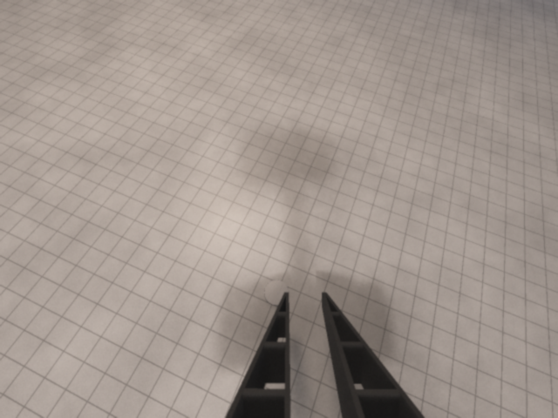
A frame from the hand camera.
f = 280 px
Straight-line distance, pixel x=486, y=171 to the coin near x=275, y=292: 0.240 m.
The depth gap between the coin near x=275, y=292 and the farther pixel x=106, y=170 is 0.045 m.
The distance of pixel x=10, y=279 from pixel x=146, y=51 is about 0.276 m.
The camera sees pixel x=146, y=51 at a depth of 0.336 m.
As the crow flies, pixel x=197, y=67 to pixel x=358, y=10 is 0.254 m.
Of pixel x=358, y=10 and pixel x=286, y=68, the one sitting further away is pixel x=358, y=10.
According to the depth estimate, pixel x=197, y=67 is 0.328 m from the camera.
